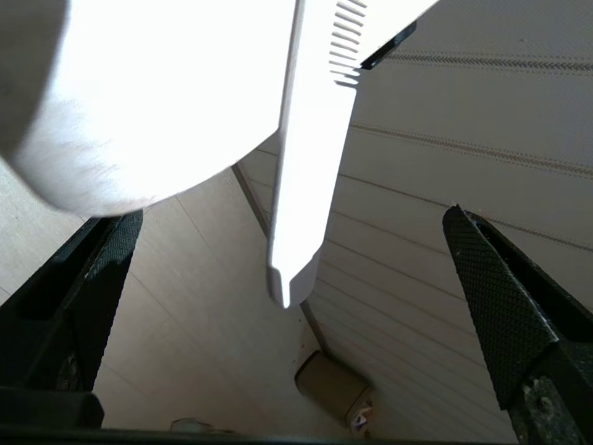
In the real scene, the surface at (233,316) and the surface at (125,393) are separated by 15.9 in, point to point.
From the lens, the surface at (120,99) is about 2.7 in away.
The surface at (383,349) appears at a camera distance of 52.9 in.
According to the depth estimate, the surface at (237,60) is 3.1 in from the camera.
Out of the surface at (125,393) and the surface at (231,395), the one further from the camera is the surface at (231,395).
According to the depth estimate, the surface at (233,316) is 52.7 in from the camera.
